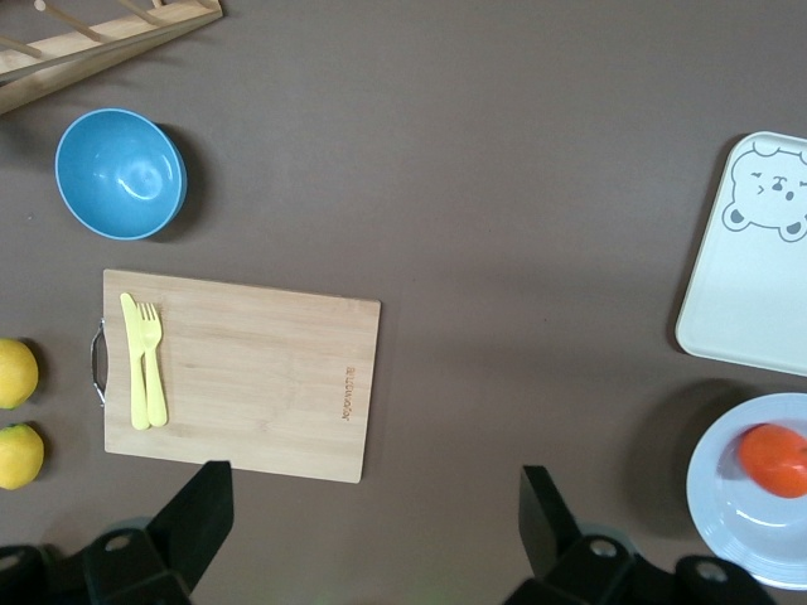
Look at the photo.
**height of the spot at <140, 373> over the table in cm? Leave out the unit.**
1.7

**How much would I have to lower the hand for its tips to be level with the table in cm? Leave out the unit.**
43.2

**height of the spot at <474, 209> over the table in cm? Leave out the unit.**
0.0

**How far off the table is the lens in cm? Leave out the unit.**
58.1

